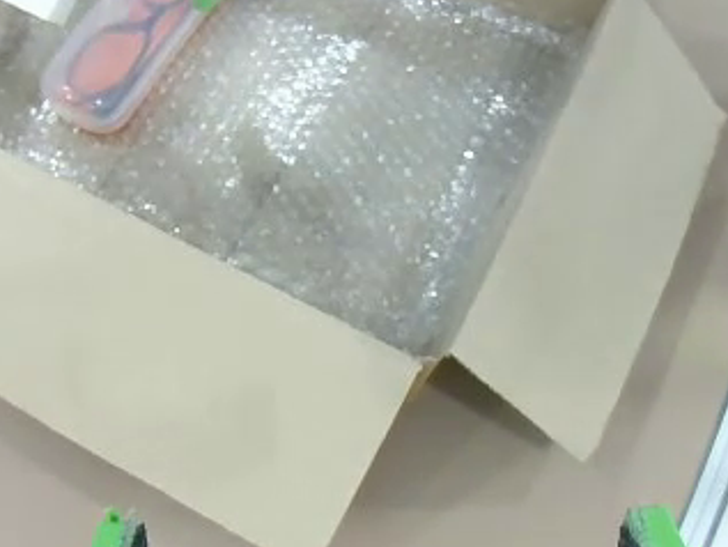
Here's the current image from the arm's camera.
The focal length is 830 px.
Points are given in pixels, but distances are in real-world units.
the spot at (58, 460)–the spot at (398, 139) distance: 276 millimeters
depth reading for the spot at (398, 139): 501 millimeters
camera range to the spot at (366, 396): 374 millimeters
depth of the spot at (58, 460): 441 millimeters
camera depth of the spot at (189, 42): 517 millimeters
